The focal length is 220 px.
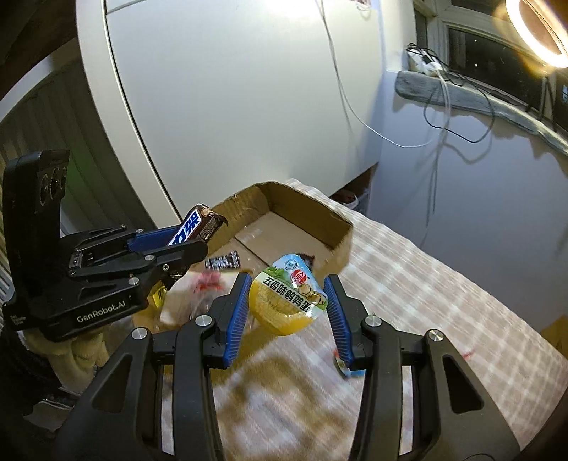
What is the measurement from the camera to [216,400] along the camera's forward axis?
0.162 metres

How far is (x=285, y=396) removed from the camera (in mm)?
164

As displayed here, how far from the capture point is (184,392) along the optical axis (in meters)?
0.042

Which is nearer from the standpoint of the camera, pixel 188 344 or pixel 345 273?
pixel 188 344

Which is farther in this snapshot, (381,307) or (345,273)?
(345,273)

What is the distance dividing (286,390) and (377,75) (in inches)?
27.34

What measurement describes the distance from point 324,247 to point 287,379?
17.7 cm

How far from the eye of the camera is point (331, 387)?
0.166 meters

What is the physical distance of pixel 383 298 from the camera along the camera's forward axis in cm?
22.7

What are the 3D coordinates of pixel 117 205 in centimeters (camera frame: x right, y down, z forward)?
(-33.1, -3.4, 33.7)

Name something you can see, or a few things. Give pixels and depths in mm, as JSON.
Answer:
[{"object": "table", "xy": [444, 294], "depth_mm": 209}, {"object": "printed foil lid", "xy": [288, 301], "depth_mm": 107}]

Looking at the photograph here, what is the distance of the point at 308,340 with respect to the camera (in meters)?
0.208

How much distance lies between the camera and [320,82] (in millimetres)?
372

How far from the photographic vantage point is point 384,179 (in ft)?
2.330

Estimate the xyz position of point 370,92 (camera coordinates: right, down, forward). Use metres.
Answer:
(0.230, -0.352, 0.480)

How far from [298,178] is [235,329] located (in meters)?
0.418

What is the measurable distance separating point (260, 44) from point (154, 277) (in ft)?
1.154

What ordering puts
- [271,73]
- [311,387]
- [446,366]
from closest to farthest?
[446,366]
[311,387]
[271,73]
